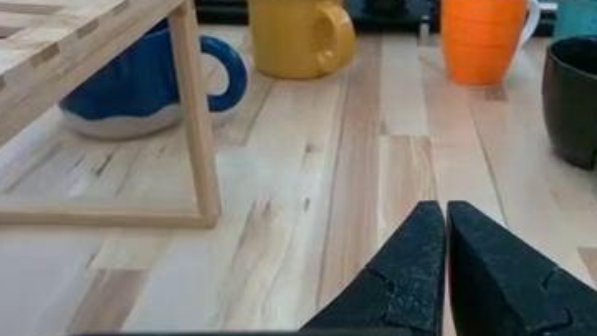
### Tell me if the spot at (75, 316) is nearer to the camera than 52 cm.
Yes.

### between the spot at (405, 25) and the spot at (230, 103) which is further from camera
The spot at (405, 25).

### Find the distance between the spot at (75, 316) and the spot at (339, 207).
17.5 cm.

